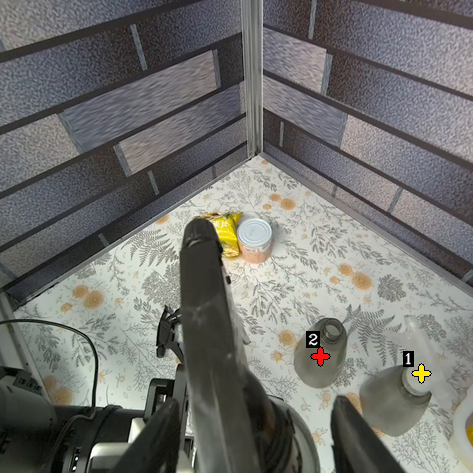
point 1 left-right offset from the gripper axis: Right 0.193 m
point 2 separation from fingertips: 0.332 m
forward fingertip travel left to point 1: 0.172 m
